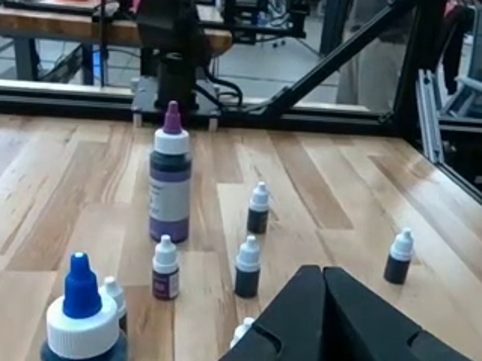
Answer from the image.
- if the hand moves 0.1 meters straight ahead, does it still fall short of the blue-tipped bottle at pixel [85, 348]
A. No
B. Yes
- A
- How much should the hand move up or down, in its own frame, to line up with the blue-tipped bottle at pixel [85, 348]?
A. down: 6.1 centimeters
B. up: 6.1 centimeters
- A
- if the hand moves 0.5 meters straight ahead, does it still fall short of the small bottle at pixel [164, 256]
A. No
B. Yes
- A
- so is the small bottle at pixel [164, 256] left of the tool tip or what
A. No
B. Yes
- B
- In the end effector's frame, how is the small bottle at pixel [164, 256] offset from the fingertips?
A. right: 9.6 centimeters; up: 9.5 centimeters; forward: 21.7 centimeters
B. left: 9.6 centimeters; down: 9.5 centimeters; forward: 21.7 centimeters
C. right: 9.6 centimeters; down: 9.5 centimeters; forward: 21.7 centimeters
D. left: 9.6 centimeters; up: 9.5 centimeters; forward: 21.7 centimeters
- B
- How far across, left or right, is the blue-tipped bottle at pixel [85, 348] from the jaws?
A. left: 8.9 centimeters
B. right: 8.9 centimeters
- A
